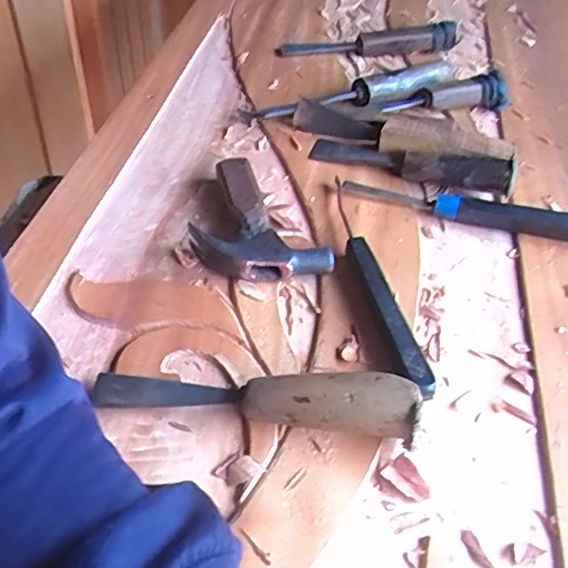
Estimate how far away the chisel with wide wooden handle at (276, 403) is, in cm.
36.5
